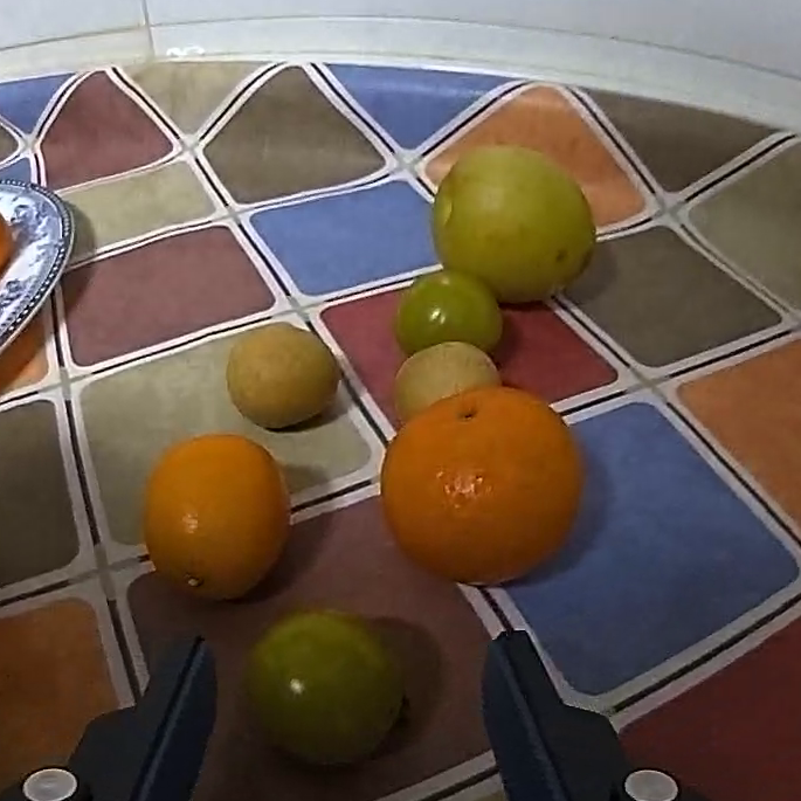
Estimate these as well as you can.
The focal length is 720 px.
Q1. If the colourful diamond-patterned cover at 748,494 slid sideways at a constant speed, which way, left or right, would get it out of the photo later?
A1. Left

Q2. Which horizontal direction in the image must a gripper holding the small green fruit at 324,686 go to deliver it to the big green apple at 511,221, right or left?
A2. Right

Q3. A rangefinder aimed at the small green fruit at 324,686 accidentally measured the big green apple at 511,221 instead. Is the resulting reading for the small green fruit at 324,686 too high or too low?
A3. Too high

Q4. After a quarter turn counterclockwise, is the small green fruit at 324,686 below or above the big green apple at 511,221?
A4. Below

